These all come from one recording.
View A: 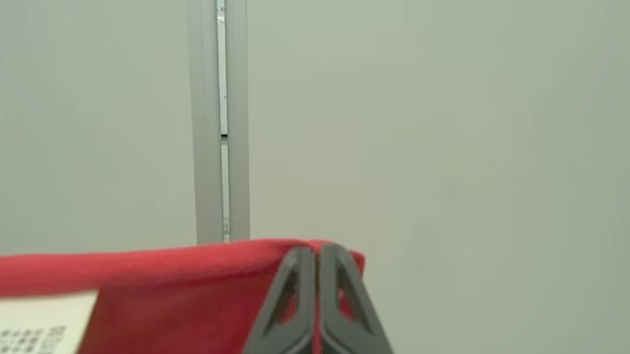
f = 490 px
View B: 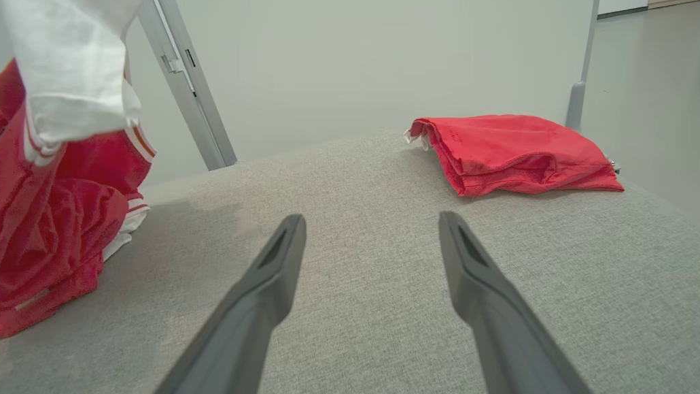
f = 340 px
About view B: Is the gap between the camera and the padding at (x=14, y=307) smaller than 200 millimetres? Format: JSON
{"estimate": false}

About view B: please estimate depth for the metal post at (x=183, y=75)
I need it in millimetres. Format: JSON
{"estimate_mm": 709}

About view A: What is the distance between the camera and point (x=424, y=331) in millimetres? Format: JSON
{"estimate_mm": 684}

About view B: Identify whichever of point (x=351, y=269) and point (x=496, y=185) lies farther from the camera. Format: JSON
{"estimate": "point (x=496, y=185)"}

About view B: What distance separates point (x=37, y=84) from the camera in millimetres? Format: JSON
{"estimate_mm": 175}

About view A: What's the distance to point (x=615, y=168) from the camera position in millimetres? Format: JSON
{"estimate_mm": 640}

